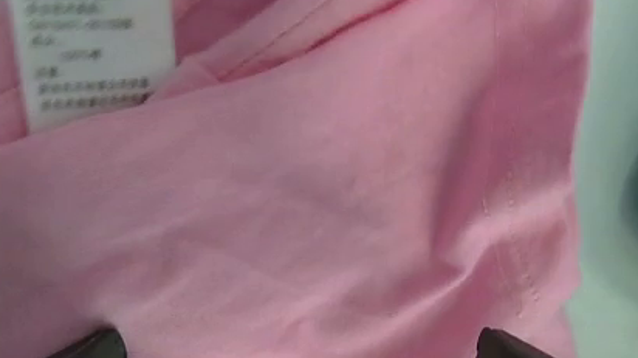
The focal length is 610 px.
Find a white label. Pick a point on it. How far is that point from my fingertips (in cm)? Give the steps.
Where the fingertips would meet: pixel (295, 341), depth ≈ 14.9 cm
White label: pixel (90, 16), depth ≈ 11.9 cm
Forward = object depth − fingertip depth = 11.9 − 14.9 = -3.0 cm
Right of the fingertips ≈ -4.0 cm
Down from the fingertips ≈ -6.7 cm
Total distance = √(forward² + right² + down²) = √((-3.0)² + (-4.0)² + (-6.7)²) = 8.4 cm
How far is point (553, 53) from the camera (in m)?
0.17
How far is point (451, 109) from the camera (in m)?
0.17
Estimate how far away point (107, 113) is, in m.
0.12
